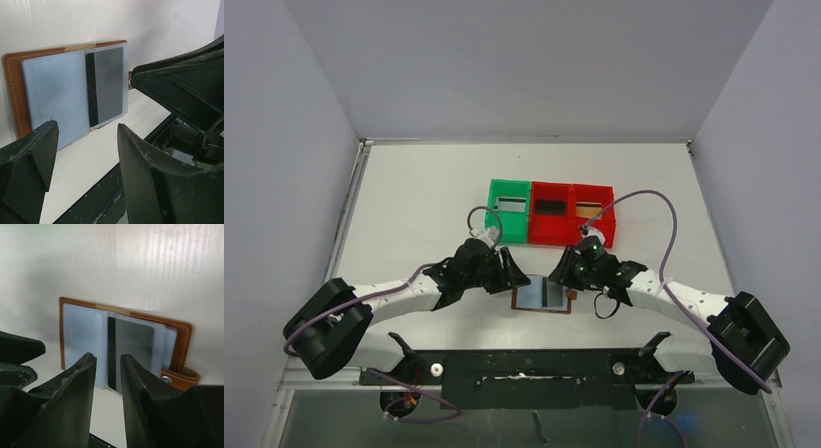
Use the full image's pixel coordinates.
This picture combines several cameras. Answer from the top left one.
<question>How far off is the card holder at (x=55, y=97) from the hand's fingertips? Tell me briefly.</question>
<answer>The Euclidean distance from the gripper fingertips to the card holder at (x=55, y=97) is 5.3 cm.</answer>
